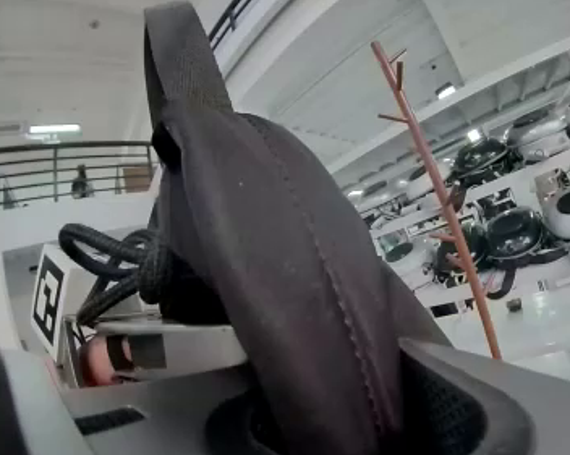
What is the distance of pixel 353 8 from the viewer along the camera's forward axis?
1243 mm

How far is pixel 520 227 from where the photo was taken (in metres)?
0.791

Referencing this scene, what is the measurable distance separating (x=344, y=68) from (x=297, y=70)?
0.681 metres

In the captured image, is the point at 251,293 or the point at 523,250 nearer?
the point at 251,293

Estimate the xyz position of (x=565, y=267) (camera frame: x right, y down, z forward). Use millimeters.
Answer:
(1116, 186, 565)

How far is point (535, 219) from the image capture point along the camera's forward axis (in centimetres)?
79.2

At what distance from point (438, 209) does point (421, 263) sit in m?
0.445

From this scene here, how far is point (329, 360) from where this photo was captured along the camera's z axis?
3.12 inches

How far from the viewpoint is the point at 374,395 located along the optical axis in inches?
3.02

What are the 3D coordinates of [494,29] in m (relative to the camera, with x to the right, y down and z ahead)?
(1.905, -2.059, 1.421)

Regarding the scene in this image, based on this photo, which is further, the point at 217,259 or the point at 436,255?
the point at 436,255

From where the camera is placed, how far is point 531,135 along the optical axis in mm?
678

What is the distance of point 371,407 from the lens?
7.7 cm

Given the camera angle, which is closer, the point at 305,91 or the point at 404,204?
the point at 404,204

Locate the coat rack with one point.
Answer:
(441, 206)

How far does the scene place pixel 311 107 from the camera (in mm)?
2714

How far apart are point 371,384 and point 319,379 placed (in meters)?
0.020

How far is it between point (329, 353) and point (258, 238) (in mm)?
47
